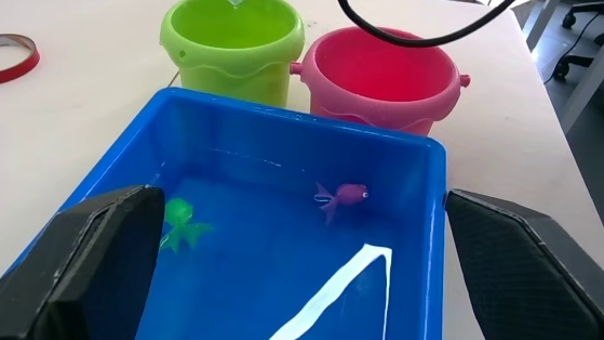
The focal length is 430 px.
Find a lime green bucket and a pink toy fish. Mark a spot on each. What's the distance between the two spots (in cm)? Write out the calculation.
Lime green bucket: pixel (232, 51), depth: about 31.7 cm
Pink toy fish: pixel (350, 194), depth: about 31.7 cm
Offset in the image plane: about 13.8 cm
Depth offset = 31.7 - 31.7 = 0.0 cm
Straight-line distance = sqrt(offset in the image plane^2 + depth offset^2) = sqrt(13.8^2 + 0.0^2) = 13.8 cm
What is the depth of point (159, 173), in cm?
30.9
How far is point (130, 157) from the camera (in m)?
0.27
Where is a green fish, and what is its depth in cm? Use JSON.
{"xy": [179, 210], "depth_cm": 30.1}
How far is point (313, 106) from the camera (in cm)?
33.7
